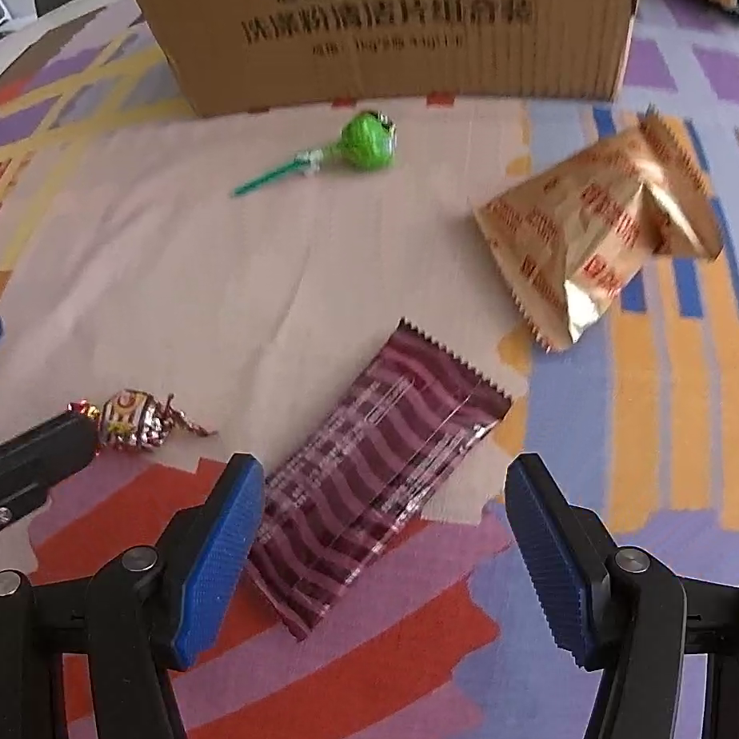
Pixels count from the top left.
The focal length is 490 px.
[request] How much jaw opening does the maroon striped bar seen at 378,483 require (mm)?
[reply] 39 millimeters.
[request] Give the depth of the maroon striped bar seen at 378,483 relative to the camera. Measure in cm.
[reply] 13.7 centimeters.
